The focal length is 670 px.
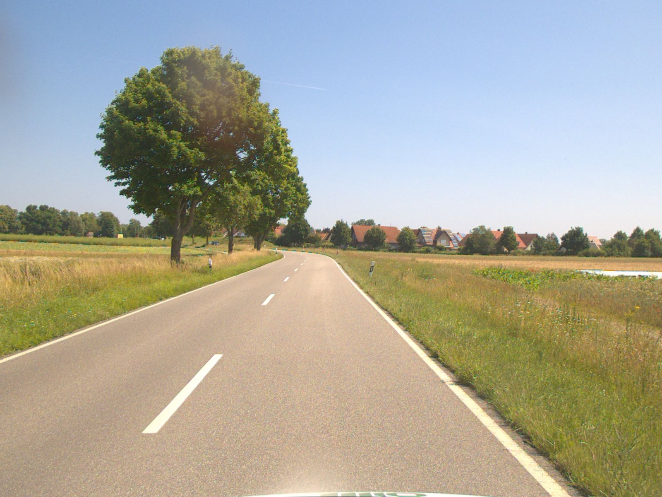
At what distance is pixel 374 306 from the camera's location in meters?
17.6

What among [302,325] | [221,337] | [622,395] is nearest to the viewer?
[622,395]

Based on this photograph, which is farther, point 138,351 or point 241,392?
point 138,351

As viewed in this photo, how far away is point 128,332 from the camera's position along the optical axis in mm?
11956

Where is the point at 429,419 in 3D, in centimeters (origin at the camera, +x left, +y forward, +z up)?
(-89, 606, -148)

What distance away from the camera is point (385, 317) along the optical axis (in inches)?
583

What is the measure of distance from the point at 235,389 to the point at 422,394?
200cm

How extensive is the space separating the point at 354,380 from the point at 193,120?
26.9m

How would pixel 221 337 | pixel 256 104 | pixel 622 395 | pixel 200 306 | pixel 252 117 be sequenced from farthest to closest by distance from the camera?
pixel 256 104 > pixel 252 117 > pixel 200 306 > pixel 221 337 > pixel 622 395

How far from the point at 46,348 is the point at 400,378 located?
557 centimetres

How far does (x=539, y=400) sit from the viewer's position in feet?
19.8

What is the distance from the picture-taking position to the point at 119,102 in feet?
112

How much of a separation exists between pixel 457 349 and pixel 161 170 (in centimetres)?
3098

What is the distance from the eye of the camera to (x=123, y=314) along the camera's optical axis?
15051 millimetres

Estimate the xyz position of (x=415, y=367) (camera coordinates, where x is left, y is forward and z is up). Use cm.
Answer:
(-109, 855, -145)

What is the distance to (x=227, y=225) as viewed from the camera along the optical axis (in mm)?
62969

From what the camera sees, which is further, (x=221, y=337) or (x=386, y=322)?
(x=386, y=322)

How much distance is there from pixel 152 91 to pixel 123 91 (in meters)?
4.36

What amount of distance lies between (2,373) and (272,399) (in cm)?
367

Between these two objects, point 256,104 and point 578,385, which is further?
point 256,104

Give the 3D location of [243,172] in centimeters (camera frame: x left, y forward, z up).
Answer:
(451, 3450, 375)

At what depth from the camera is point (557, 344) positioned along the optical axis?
9.91 meters

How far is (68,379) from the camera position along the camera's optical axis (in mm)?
7724
